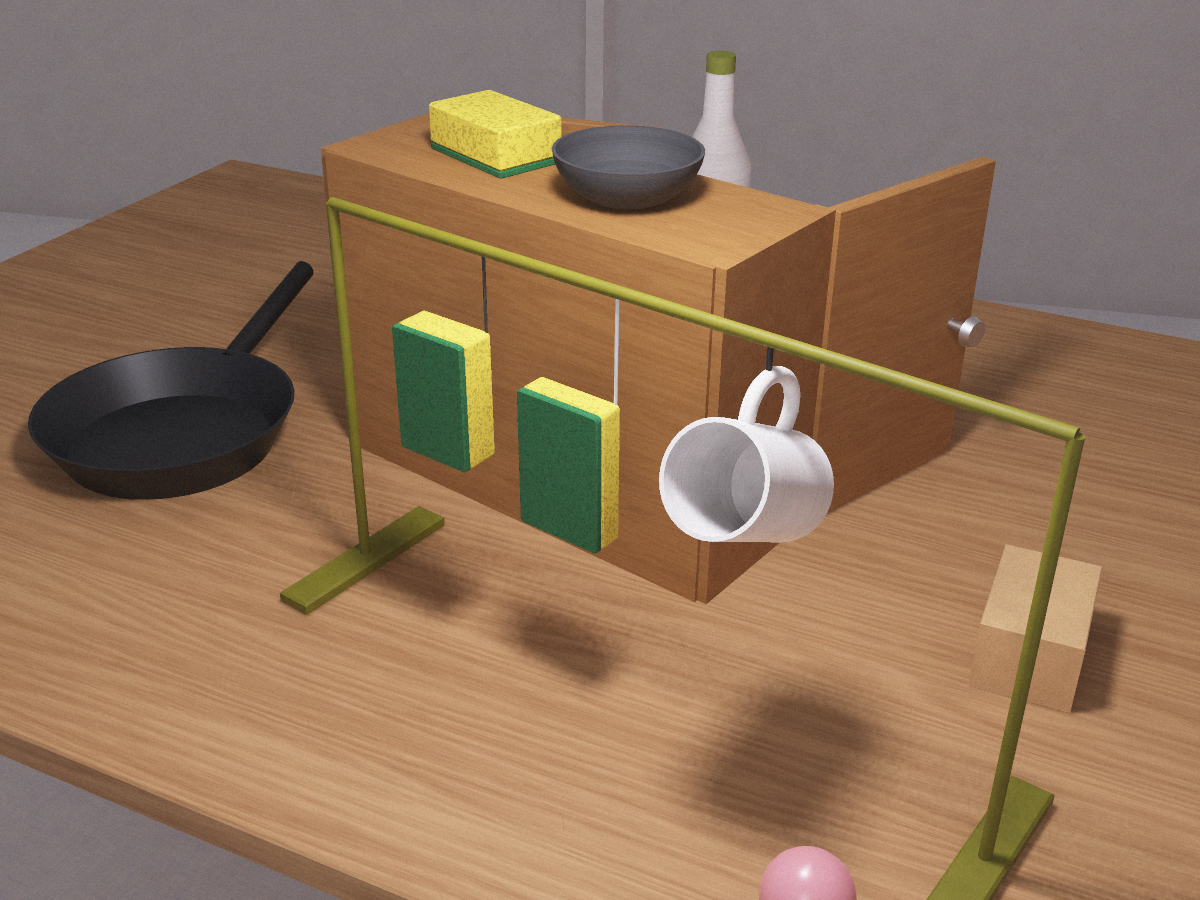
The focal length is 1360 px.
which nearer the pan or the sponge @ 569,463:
the sponge
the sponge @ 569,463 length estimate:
109 millimetres
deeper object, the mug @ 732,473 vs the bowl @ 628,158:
the bowl
